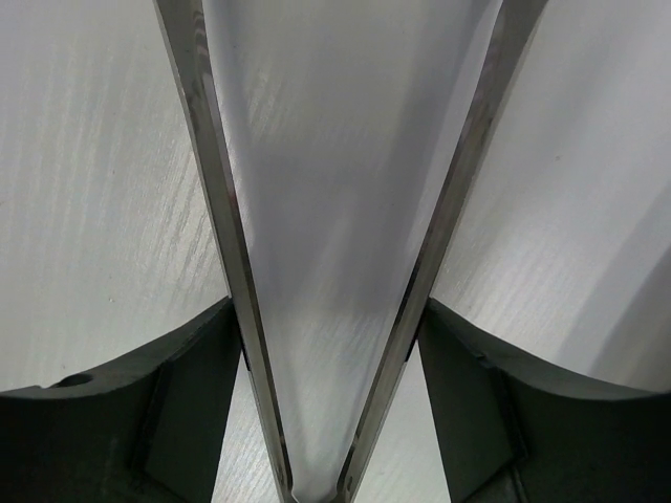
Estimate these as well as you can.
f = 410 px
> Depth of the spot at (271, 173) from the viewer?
It's 5.2 in away.
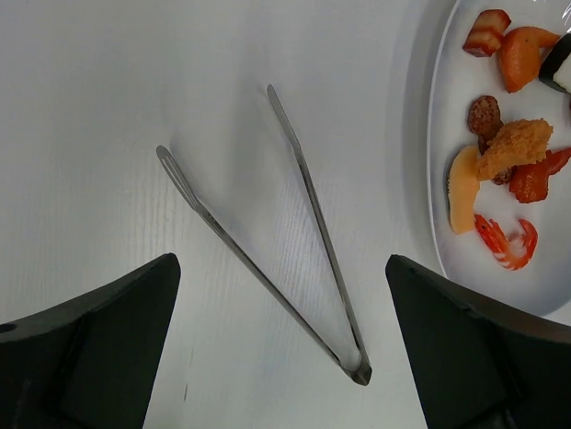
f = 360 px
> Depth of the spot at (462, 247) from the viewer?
It's 12.8 in away.
